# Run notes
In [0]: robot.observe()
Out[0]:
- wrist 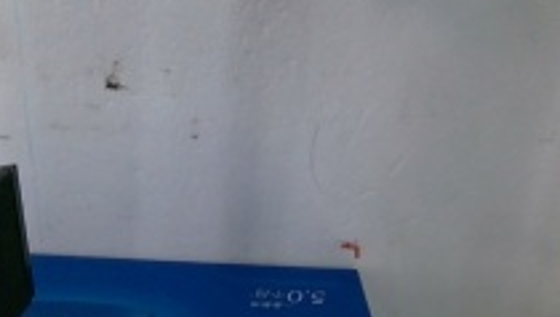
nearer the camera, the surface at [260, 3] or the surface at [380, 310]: the surface at [260, 3]
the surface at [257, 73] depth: 0.254 metres
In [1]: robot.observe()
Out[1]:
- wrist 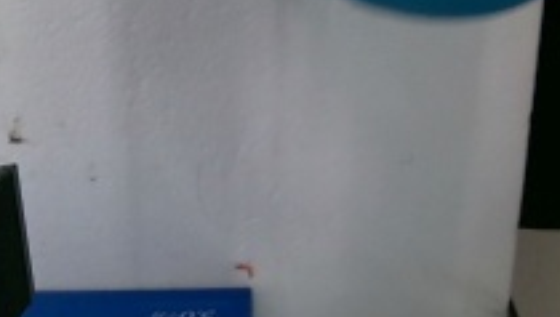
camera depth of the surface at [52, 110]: 0.279 metres
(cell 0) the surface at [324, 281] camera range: 0.269 metres
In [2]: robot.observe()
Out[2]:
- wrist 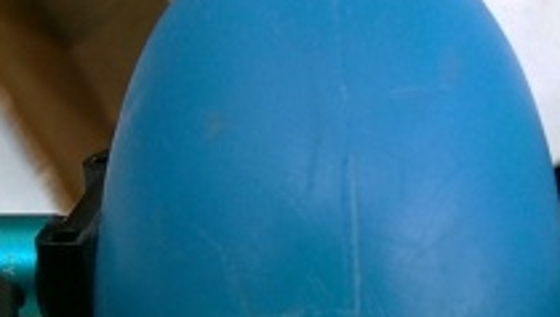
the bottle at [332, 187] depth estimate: 0.072 metres
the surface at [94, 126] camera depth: 0.373 metres
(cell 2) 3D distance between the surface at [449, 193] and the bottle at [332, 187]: 0.015 metres
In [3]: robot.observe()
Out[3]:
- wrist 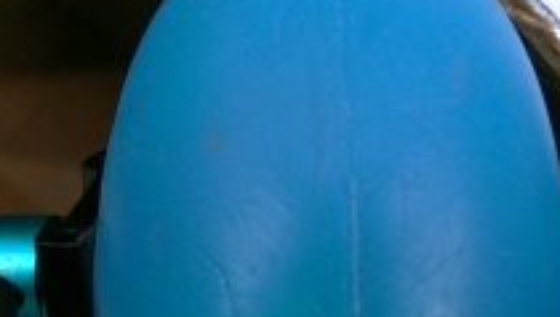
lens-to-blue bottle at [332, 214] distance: 0.068 metres
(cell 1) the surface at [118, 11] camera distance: 0.268 metres
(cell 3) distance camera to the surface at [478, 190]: 0.071 metres
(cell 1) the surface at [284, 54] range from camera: 0.279 metres
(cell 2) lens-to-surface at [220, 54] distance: 0.081 metres
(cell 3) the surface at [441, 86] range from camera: 0.074 metres
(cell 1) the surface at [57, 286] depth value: 0.305 metres
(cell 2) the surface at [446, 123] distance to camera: 0.077 metres
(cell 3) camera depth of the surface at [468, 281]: 0.068 metres
